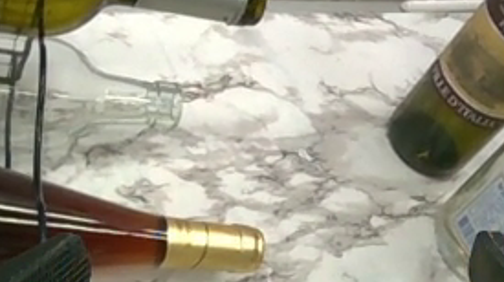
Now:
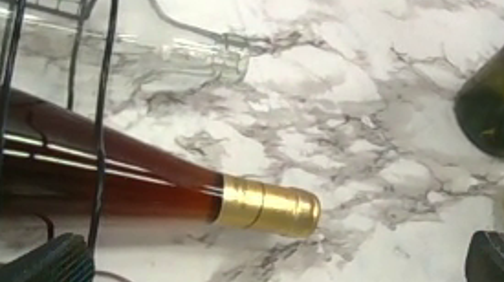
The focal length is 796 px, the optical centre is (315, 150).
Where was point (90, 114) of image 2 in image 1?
[28, 171]
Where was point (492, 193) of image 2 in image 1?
[432, 212]
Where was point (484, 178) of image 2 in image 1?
[423, 198]
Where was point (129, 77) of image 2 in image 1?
[64, 133]
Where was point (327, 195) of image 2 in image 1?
[271, 229]
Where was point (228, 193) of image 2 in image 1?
[172, 235]
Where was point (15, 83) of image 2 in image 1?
out of view
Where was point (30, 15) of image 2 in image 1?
out of view
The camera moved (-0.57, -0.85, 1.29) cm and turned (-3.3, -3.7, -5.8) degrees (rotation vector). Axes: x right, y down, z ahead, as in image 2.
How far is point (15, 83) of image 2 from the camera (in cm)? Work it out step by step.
Match in image 1: out of view, so can't triangulate
Depth ≈ 46.2 cm
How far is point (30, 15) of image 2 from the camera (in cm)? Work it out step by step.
Match in image 1: out of view, so can't triangulate
Depth ≈ 48.2 cm
